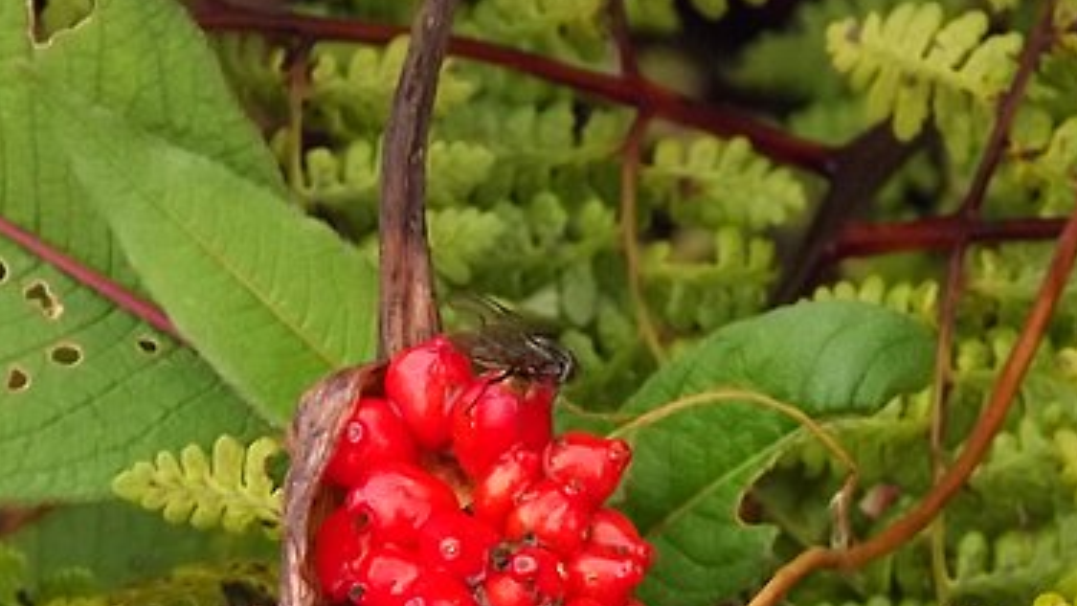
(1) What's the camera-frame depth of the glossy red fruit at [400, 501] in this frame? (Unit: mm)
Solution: 328 mm
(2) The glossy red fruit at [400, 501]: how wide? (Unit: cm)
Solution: 0.8 cm
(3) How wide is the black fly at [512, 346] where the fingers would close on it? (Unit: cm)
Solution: 0.7 cm
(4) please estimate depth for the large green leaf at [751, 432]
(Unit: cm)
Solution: 34.7 cm
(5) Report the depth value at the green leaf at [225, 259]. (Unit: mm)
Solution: 356 mm
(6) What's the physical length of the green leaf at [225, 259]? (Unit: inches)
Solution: 1.7 in
